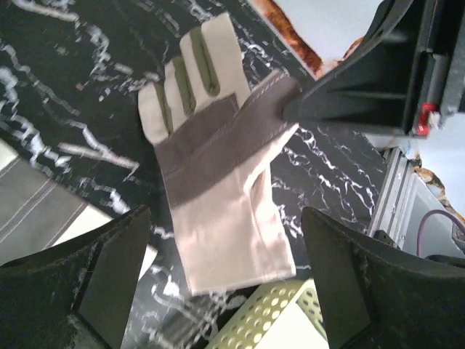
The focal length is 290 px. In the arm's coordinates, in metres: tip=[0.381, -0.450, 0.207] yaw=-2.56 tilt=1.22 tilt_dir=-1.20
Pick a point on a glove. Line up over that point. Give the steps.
Glove: pixel (216, 134)
Going straight down, the gripper lands at: (137, 237)
Offset right in the image ≈ 0.031 m
Offset up in the image ≈ 0.082 m
Image right, in the arm's axes = (cos(yaw), sin(yaw)) = (cos(-2.56), sin(-2.56)) = (-0.836, -0.549)
Image up, in the arm's axes = (-sin(yaw), cos(yaw)) = (0.549, -0.836)
Move = offset right × image right + offset up × image up = 0.031 × (-0.836, -0.549) + 0.082 × (0.549, -0.836) = (0.019, -0.086) m
Goal = tip + move = (0.381, -0.450) + (0.019, -0.086) = (0.400, -0.536) m
Length of the move = √(0.019² + (-0.086)²) = 0.088 m
Lined up before the move (within 0.02 m)? 0.088 ≥ 0.02, so no
